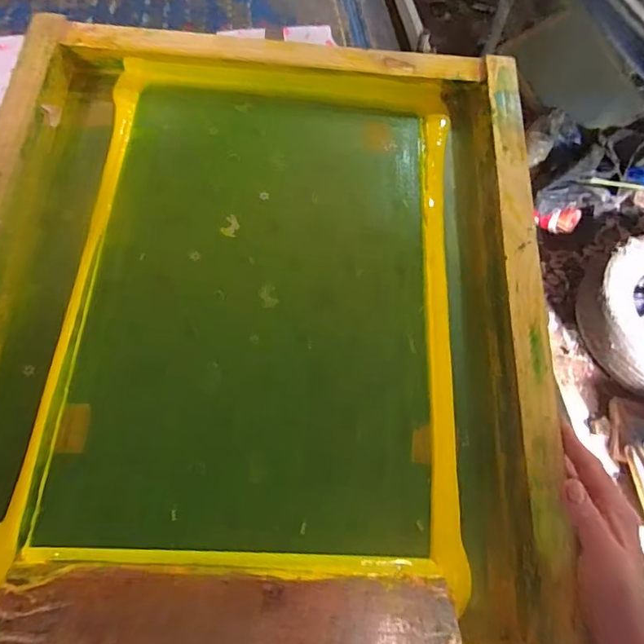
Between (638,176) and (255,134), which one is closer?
(255,134)

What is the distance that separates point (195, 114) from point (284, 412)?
15.87 inches

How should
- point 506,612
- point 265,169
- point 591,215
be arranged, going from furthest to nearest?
point 591,215 → point 265,169 → point 506,612

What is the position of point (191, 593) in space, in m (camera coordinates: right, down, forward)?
(-0.114, 0.230, 0.408)

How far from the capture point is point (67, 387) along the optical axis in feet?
1.561

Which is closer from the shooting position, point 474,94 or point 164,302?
point 164,302

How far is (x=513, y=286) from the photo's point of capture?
50.9cm

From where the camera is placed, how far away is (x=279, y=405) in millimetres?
491

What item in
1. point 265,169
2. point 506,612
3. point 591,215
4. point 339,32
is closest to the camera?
point 506,612

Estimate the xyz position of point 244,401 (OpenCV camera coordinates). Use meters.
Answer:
(-0.084, 0.082, 0.490)

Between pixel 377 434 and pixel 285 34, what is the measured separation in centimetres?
94.7

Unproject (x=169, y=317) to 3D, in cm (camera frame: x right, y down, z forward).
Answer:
(-17.1, -0.7, 49.8)

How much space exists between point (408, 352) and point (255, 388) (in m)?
0.173

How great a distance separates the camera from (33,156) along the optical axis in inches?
20.10

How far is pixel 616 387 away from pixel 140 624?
165.2cm

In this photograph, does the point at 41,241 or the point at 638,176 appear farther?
the point at 638,176

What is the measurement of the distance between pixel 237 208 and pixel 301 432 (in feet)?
0.902

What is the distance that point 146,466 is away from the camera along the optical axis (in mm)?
466

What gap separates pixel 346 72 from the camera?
58.7cm

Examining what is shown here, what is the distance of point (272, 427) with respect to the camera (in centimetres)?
48.5

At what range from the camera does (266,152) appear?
575 mm

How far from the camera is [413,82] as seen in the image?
0.589 metres

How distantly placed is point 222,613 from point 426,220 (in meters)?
0.461
